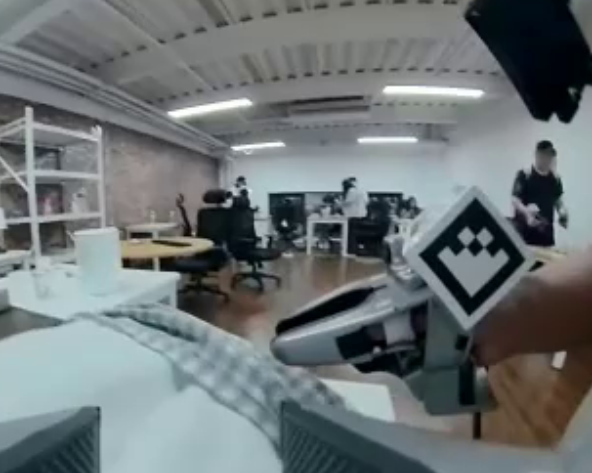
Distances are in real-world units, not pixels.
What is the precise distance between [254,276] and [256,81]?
2.963m

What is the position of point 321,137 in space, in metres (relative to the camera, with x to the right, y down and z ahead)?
(0.539, -1.891, 5.864)

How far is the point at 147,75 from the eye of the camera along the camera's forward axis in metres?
3.033

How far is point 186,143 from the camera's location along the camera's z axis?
5.381 meters

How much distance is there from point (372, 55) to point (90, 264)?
4253 mm

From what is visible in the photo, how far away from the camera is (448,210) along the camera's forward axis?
0.191m

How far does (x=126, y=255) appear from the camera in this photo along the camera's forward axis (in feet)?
5.697

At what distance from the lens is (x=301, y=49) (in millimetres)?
3539

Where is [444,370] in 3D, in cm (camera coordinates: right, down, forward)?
(10.9, 8.9, 20.1)

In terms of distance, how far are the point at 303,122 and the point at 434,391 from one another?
5708 mm

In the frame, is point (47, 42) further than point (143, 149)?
No

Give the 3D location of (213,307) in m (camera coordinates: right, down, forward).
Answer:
(-0.810, 0.734, 2.895)

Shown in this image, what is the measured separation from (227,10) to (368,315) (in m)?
3.310

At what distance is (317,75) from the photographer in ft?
14.145

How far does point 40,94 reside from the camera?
2296 mm

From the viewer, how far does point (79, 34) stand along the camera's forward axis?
2177 millimetres

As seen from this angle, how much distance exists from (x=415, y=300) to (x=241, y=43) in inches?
133.44

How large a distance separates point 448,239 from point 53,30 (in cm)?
355.1

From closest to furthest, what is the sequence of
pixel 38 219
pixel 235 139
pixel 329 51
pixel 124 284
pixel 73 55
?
pixel 124 284, pixel 38 219, pixel 73 55, pixel 329 51, pixel 235 139

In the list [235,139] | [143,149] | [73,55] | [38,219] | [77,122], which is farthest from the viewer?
[235,139]

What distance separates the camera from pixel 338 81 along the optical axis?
4312 millimetres

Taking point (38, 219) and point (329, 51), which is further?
point (329, 51)

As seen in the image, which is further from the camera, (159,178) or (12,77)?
(159,178)
